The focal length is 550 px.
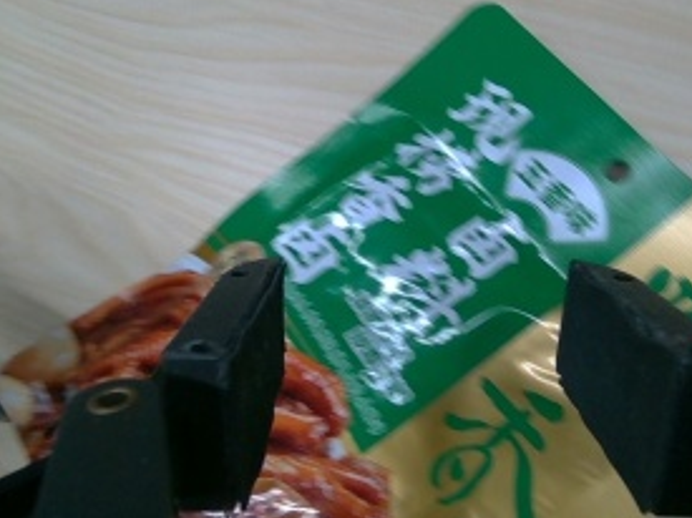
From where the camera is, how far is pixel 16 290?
22.6cm

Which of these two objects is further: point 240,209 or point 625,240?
point 240,209

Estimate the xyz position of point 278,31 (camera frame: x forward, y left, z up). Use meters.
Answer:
(0.244, 0.030, 0.101)

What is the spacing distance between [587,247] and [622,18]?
0.330 feet

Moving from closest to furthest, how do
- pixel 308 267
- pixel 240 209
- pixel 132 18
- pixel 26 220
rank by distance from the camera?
pixel 308 267, pixel 240 209, pixel 26 220, pixel 132 18

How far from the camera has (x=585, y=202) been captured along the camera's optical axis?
0.174 meters

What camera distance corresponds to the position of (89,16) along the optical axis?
10.91 inches

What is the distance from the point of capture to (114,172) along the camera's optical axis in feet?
0.774

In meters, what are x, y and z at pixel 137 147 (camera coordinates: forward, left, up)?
(0.238, 0.089, 0.048)

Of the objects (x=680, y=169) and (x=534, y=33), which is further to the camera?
(x=534, y=33)

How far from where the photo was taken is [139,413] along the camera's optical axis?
2.52 inches

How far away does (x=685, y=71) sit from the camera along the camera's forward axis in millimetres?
190

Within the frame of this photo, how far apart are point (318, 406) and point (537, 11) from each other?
17.4 cm

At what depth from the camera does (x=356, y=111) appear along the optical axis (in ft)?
0.683

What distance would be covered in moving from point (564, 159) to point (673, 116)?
4.5 centimetres

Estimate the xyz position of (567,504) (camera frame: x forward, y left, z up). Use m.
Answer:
(0.147, -0.061, -0.067)

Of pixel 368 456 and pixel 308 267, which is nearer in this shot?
pixel 368 456

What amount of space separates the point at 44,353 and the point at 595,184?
7.98 inches

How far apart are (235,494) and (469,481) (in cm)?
10.0

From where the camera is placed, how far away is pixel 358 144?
202 millimetres

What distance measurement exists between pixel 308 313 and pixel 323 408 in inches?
1.23

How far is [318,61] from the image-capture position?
0.761 feet

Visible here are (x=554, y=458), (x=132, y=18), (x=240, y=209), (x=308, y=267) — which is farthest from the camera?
(x=132, y=18)
